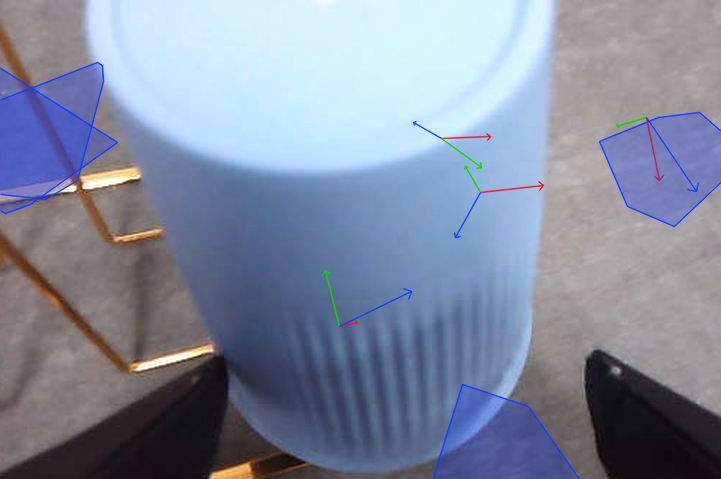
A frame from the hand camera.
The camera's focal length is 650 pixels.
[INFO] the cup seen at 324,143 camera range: 74 mm
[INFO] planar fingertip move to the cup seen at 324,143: 9 mm to the left and 56 mm up
